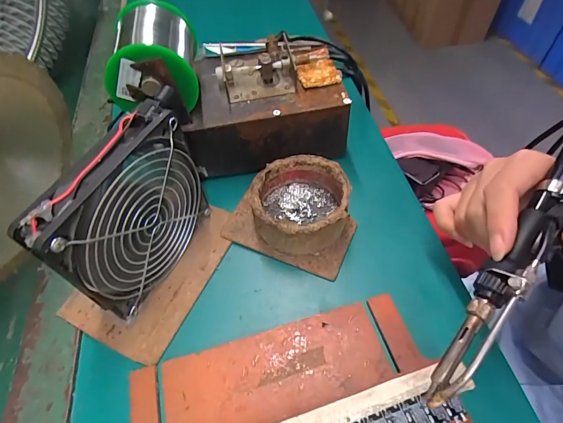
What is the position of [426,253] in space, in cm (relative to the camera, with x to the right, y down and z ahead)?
(12.4, 3.6, 29.7)

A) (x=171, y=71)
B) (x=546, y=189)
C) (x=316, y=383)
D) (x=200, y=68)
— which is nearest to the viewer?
(x=546, y=189)

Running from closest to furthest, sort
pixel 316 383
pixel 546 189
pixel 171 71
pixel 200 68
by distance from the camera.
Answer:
pixel 546 189, pixel 316 383, pixel 171 71, pixel 200 68

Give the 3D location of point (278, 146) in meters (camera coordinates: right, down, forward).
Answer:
(-0.002, -0.063, 0.337)

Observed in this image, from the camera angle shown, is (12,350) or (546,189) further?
(12,350)

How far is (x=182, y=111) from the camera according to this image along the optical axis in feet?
0.960

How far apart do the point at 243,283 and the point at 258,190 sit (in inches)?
3.14

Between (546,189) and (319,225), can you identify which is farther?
(319,225)

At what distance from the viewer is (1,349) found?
0.277m

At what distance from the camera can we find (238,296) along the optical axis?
0.935ft

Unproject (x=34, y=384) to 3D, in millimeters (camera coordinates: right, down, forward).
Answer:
(-180, 126, 253)

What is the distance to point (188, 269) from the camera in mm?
298

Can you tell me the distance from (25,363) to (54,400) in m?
0.041

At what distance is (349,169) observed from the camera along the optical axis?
353 millimetres

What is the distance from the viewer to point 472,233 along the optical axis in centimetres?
23.3

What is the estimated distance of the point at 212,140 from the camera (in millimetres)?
318

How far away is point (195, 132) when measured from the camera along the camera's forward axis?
0.306 meters

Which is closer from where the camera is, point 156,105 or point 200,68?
point 156,105

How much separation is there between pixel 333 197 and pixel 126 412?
237 mm

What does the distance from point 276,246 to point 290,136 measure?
106mm

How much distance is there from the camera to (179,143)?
0.256 metres

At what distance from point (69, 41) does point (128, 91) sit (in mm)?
313

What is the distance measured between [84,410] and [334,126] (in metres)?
0.298
